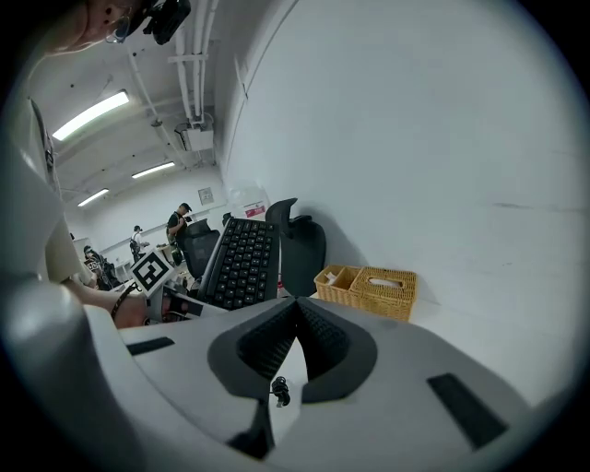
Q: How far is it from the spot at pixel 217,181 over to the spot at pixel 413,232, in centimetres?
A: 529.7 centimetres
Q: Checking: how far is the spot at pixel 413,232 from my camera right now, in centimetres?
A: 32.5 centimetres
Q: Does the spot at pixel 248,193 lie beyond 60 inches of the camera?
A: no
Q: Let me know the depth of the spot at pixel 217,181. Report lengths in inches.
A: 168.8 inches
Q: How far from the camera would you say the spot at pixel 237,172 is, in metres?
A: 1.939 metres
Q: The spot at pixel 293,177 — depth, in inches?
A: 29.5 inches
